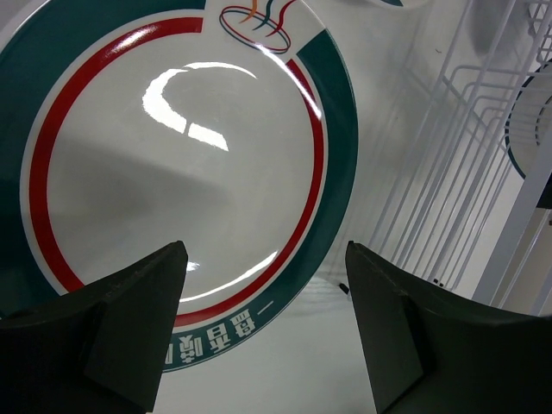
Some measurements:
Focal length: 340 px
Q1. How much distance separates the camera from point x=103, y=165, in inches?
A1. 5.6 in

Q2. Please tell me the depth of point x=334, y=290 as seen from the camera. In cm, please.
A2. 30.2 cm

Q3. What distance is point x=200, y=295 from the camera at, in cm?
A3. 19.8 cm

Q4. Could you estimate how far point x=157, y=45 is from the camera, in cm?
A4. 13.7 cm

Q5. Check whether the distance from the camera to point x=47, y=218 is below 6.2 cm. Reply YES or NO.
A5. NO

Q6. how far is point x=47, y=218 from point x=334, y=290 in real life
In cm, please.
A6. 23.0 cm

